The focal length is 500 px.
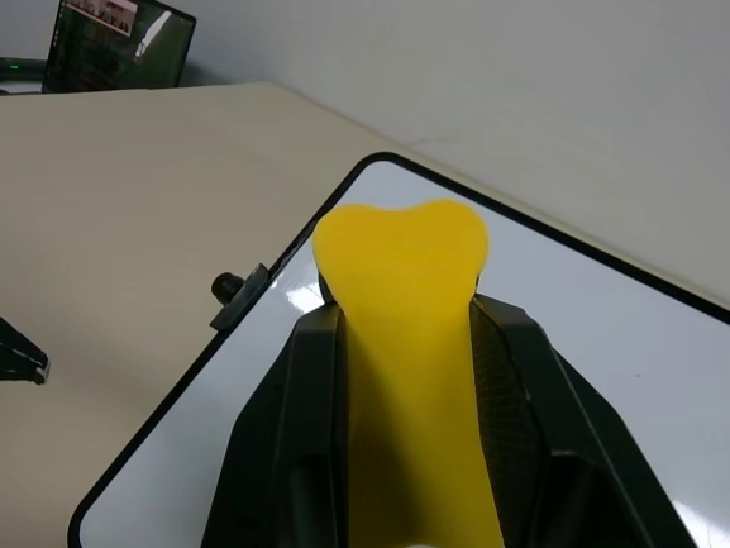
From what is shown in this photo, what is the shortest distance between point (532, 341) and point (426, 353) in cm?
2.4

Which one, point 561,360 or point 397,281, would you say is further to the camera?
point 397,281

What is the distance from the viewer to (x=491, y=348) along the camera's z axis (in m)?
0.084

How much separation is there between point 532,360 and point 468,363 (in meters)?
0.024

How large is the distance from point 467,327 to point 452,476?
1.09 inches

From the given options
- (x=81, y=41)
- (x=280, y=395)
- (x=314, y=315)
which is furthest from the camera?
(x=81, y=41)

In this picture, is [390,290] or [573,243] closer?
[390,290]

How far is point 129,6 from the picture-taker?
2.715 ft

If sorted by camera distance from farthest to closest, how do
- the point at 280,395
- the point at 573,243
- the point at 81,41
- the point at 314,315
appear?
the point at 81,41
the point at 573,243
the point at 314,315
the point at 280,395

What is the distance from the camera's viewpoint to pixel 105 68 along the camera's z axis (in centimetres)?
87.6

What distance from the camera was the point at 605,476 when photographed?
6.0 centimetres

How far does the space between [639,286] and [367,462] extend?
0.122 meters

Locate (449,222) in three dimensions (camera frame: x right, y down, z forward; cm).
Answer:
(1.8, -1.1, 10.6)

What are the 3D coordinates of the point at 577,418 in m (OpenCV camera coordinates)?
(0.028, 0.019, 0.065)

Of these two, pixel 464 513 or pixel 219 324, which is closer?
pixel 464 513

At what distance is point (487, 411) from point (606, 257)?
0.109 meters

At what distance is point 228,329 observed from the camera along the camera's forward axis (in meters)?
0.198

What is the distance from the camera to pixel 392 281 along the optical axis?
100 millimetres

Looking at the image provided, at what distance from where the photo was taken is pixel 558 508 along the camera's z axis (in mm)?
65

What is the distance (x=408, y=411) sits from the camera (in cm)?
9.2

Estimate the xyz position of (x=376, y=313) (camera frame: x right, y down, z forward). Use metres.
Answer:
(0.002, 0.008, 0.098)

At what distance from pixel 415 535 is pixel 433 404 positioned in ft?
0.076

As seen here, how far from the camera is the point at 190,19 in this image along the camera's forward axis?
80.7 centimetres
